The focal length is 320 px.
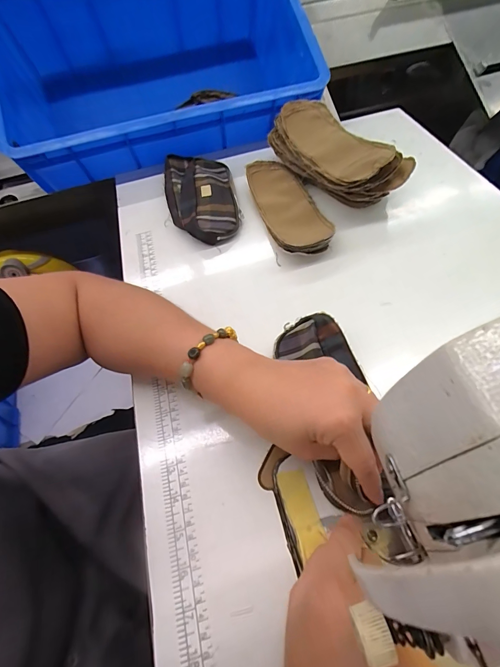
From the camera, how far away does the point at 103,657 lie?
12.17 inches

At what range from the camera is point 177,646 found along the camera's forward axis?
232 mm

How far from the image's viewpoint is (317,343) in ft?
1.04

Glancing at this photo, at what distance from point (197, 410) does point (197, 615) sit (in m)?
0.15

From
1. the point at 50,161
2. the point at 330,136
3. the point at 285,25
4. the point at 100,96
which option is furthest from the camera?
the point at 100,96

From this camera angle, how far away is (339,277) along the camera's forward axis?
15.67 inches

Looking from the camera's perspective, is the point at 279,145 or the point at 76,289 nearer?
the point at 76,289

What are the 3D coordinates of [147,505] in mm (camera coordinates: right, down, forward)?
(-88, 147, 281)

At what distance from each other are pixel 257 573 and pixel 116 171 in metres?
0.60

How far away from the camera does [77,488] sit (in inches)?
14.93

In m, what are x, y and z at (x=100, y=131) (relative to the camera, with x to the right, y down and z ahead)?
(-0.224, -0.304, 0.480)

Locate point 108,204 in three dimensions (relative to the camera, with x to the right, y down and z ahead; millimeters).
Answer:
(-258, -235, 585)

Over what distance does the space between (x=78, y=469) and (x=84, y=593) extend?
0.419 feet

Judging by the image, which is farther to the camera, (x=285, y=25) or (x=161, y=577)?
(x=285, y=25)

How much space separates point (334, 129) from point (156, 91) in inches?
19.76

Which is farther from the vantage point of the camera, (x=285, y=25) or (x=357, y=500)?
(x=285, y=25)

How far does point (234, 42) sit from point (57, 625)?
1.06 metres

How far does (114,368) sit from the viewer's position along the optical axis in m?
0.33

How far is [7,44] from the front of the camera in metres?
0.59

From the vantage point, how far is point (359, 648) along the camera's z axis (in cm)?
17.0

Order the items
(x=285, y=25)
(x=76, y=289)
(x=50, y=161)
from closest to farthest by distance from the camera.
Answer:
(x=76, y=289) < (x=50, y=161) < (x=285, y=25)

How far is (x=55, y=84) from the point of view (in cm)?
68.7

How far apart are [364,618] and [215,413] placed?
20.5 centimetres
